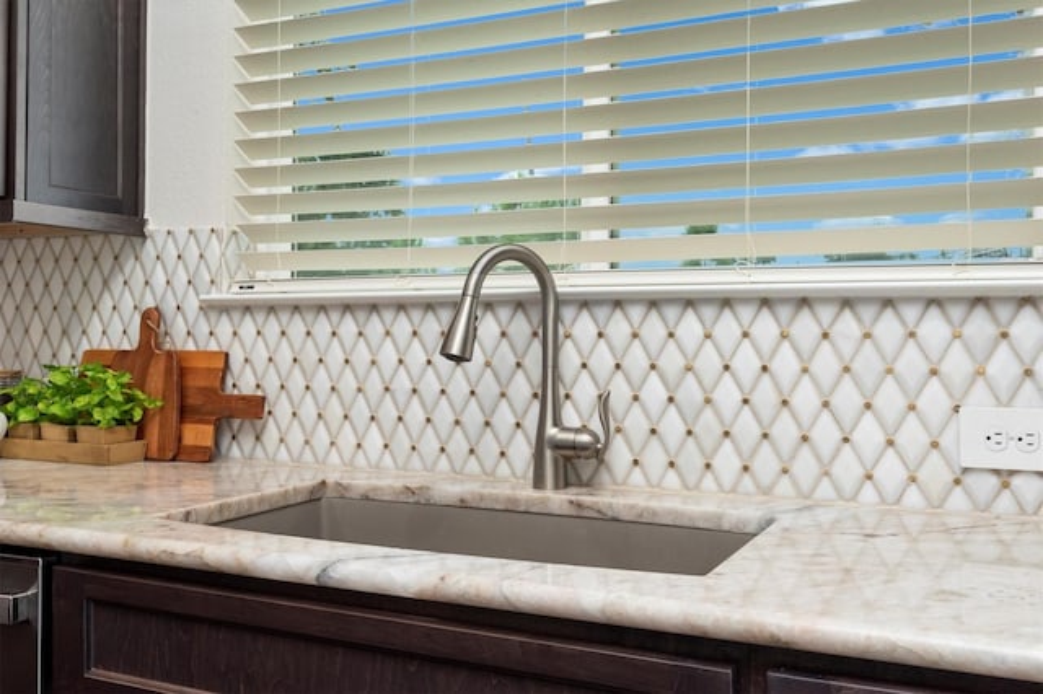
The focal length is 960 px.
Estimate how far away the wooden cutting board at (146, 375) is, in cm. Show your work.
Edges: (98, 348), (173, 460)
Actual size: about 28.0 cm
Apparent size = sqrt((173 - 98)^2 + (460 - 348)^2) = 135 px
Depth = focal length * actual size / apparent size = 960 * 28.0 / 135 = 199.1 cm
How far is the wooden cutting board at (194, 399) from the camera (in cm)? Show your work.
Edges: (105, 349), (209, 462)
Actual size: about 31.3 cm
Apparent size = sqrt((209 - 105)^2 + (462 - 349)^2) = 154 px
Depth = focal length * actual size / apparent size = 960 * 31.3 / 154 = 195.1 cm
